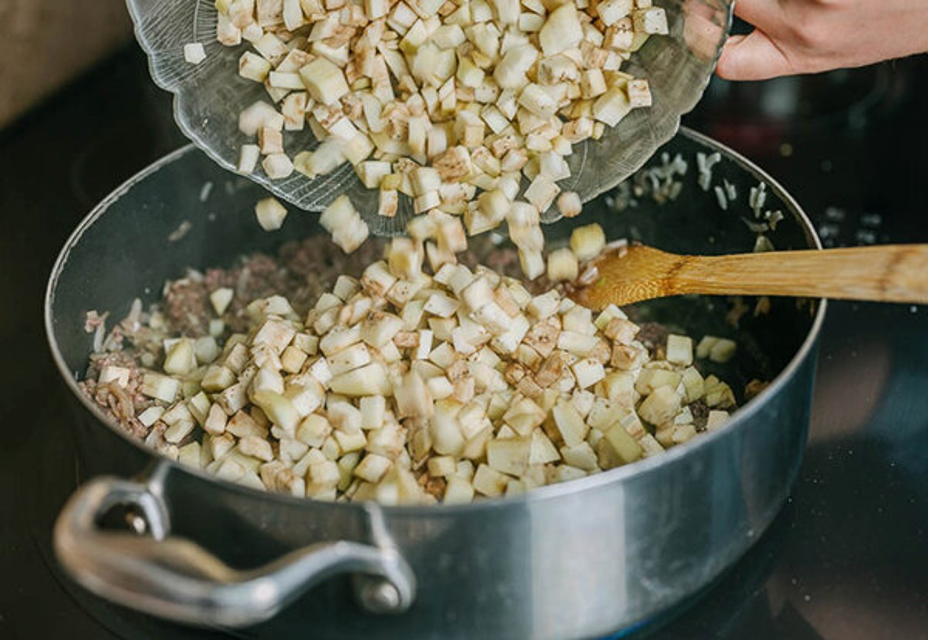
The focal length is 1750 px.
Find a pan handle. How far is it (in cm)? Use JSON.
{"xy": [200, 572], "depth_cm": 55.5}
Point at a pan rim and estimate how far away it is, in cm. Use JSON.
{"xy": [477, 504], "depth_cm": 58.3}
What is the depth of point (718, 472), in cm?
62.4
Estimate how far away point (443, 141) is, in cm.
76.5
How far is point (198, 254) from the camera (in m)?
0.849
